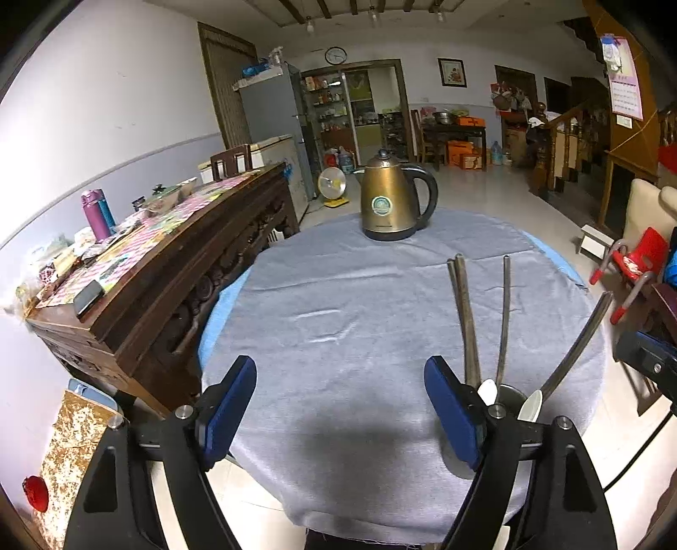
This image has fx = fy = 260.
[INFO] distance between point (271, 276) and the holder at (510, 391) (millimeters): 557
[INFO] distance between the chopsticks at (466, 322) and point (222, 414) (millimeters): 183
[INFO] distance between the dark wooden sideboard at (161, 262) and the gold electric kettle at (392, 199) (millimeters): 537
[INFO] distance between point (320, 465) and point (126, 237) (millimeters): 796
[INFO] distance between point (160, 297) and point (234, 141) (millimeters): 2619
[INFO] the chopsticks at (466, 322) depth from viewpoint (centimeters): 19.0
